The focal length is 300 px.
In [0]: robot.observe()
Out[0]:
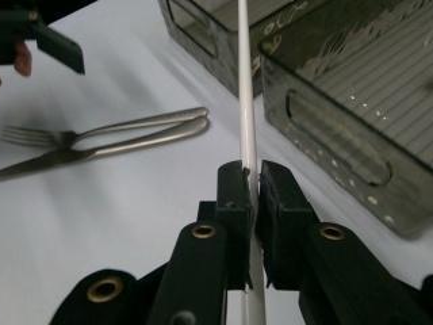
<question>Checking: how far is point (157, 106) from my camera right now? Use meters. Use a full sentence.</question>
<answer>The range from the camera to point (157, 106) is 0.297 meters.</answer>
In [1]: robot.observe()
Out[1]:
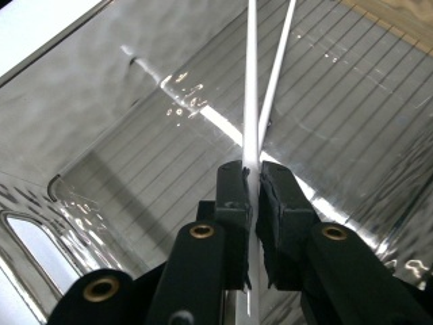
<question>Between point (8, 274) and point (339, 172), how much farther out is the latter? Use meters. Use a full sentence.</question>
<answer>The distance from the camera to point (339, 172) exceeds that to point (8, 274) by 0.074 meters.</answer>
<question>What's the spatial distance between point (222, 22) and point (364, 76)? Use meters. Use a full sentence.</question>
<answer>Point (222, 22) and point (364, 76) sit about 0.104 meters from each other.</answer>
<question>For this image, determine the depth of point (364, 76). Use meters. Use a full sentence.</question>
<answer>Along the camera's viewing axis, point (364, 76) is 0.192 meters out.</answer>
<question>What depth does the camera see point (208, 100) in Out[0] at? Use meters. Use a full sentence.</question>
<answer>The distance between the camera and point (208, 100) in Out[0] comes out to 0.289 meters.</answer>
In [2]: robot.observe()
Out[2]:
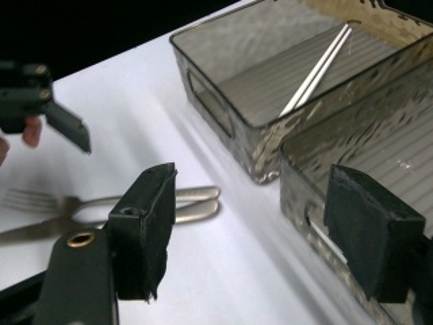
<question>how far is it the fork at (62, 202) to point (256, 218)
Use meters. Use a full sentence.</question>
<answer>distance from the fork at (62, 202) to point (256, 218) is roughly 0.183 meters</answer>
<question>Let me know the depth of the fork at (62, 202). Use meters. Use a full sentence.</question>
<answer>The camera sees the fork at (62, 202) at a depth of 0.281 meters.</answer>
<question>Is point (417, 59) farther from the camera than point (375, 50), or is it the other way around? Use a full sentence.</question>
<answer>As for point (417, 59) and point (375, 50), the farther away is point (375, 50).</answer>
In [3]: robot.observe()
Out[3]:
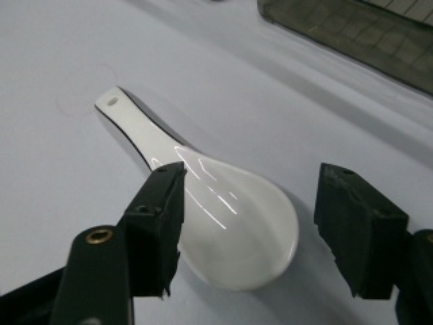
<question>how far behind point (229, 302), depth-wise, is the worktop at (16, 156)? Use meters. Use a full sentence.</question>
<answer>The worktop at (16, 156) sits deeper in the scene than point (229, 302), by 0.055 meters.</answer>
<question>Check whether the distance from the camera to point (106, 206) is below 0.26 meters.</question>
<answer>yes</answer>
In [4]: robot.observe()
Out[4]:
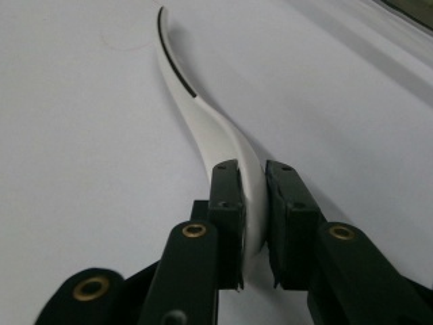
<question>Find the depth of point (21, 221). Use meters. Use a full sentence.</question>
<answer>Point (21, 221) appears at a camera distance of 0.129 meters.</answer>
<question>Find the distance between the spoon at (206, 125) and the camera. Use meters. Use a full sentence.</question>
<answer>Seen from the camera, the spoon at (206, 125) lies at a depth of 0.115 meters.</answer>
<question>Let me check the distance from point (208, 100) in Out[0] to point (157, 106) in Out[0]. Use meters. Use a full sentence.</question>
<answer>The distance separating point (208, 100) in Out[0] and point (157, 106) in Out[0] is roughly 0.051 meters.</answer>
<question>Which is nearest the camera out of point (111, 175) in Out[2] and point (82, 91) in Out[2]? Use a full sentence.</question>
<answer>Measured from the camera, the closer of point (111, 175) in Out[2] and point (82, 91) in Out[2] is point (111, 175) in Out[2].</answer>
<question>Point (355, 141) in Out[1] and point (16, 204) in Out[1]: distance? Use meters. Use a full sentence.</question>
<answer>The estimated distance from point (16, 204) in Out[1] to point (355, 141) in Out[1] is 0.188 meters.</answer>
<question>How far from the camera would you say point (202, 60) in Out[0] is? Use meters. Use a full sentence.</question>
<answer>As far as I can tell, point (202, 60) in Out[0] is 0.302 meters from the camera.</answer>
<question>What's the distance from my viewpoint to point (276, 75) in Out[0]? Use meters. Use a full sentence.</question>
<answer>The distance between the lens and point (276, 75) in Out[0] is 0.201 meters.</answer>
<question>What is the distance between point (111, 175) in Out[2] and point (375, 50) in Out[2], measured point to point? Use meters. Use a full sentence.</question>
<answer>The actual distance between point (111, 175) in Out[2] and point (375, 50) in Out[2] is close to 0.330 meters.</answer>
